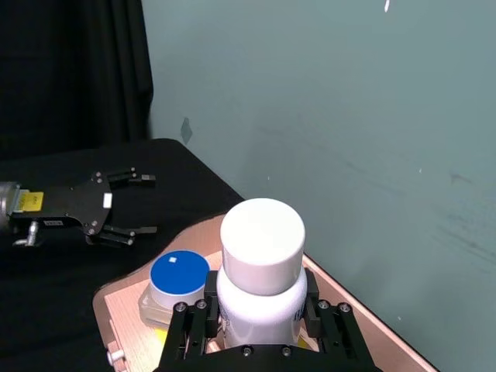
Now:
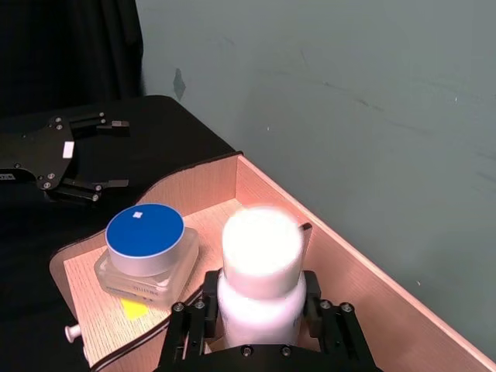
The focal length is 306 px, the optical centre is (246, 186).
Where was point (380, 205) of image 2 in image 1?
[365, 250]
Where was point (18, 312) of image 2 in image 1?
[53, 341]
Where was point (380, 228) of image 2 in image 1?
[365, 269]
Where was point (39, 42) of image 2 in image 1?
[61, 89]
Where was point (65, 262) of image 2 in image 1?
[106, 297]
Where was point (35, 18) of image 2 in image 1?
[60, 69]
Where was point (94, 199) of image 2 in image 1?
[129, 243]
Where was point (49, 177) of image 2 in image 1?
[93, 224]
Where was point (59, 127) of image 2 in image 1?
[99, 181]
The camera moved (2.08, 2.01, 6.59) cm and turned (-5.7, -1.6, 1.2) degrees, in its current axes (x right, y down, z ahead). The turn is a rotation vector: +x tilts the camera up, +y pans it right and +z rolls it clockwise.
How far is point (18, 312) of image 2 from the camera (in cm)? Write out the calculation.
Same point in image 1: (53, 341)
Lens distortion: small
Corrected for the turn = (53, 341) rotated by (5.7, 1.6, -1.2) degrees = (76, 306)
Parallax in x = 76 - 18 = 58 px
Pixels from centre = 76 - 246 = -170 px
Depth = (focal length · move right - pixels from centre · move ahead) / parallax = (306 · 2.08 - (-170) · 6.59) / 58 = (636.48 - (-1120.3)) / 58 = 1756.78 / 58 = 30.3 cm
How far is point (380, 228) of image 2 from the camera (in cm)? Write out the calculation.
Same point in image 1: (365, 269)
Lens distortion: small
Corrected for the turn = (365, 269) rotated by (5.7, 1.6, -1.2) degrees = (374, 235)
Parallax in y = 235 - 228 = 7 px, too small to triangulate
Depth by eye ≈ 36.5 cm
